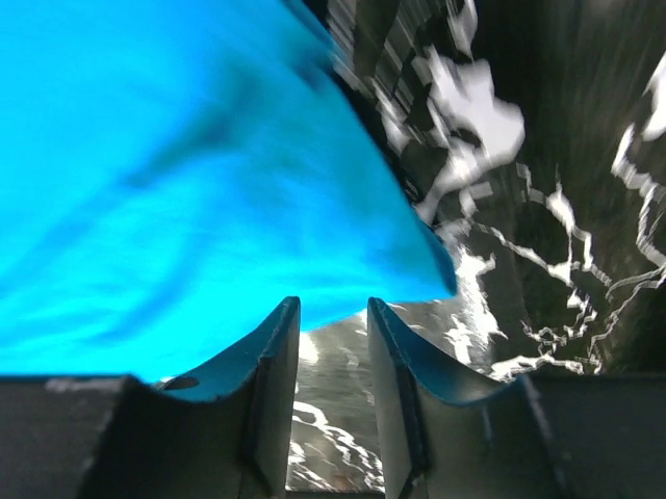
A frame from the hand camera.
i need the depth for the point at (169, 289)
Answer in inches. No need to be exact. 8 inches
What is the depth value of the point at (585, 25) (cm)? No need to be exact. 10 centimetres
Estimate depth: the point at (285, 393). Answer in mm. 107 millimetres
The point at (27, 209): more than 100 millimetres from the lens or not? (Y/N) Y
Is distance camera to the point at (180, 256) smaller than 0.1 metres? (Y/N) N
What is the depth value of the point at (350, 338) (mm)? 212 millimetres
